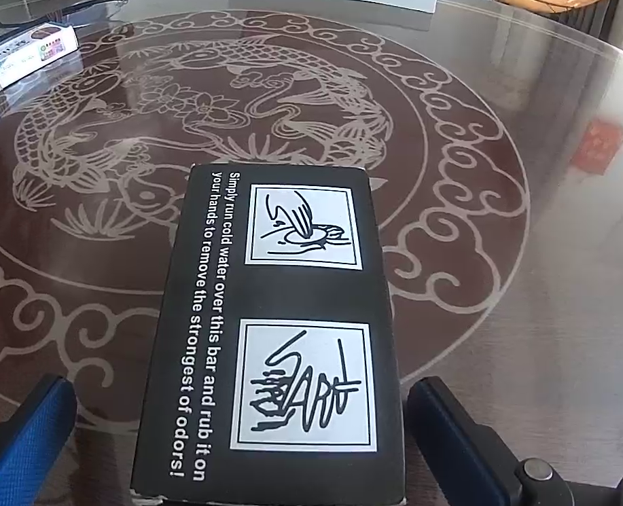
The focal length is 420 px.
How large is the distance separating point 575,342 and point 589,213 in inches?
3.30

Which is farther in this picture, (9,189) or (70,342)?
(9,189)

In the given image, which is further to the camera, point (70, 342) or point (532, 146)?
point (532, 146)

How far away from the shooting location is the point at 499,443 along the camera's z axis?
8.0cm

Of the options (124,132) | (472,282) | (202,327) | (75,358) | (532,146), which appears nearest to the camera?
(202,327)

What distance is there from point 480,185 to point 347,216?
9.7 centimetres

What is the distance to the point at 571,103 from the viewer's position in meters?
0.26

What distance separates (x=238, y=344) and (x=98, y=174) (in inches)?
4.95

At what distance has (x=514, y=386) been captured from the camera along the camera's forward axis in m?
0.12

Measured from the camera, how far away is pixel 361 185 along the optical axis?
13.1 centimetres

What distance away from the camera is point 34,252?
0.463ft

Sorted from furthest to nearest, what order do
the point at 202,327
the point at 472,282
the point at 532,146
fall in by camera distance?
the point at 532,146 → the point at 472,282 → the point at 202,327

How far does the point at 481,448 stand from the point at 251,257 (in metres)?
0.07

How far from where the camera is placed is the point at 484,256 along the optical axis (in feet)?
0.52

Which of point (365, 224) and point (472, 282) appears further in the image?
point (472, 282)

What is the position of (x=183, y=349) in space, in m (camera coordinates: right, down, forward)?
(-0.029, 0.022, 0.092)

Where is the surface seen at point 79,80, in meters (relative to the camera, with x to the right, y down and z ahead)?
(-0.149, -0.117, 0.230)

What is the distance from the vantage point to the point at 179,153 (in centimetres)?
18.3

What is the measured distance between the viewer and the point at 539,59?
1.022 ft

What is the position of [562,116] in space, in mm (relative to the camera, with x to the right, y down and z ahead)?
(180, -94, 245)

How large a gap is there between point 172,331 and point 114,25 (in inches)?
12.83

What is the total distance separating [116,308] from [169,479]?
0.242 feet

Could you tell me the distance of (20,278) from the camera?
0.436ft
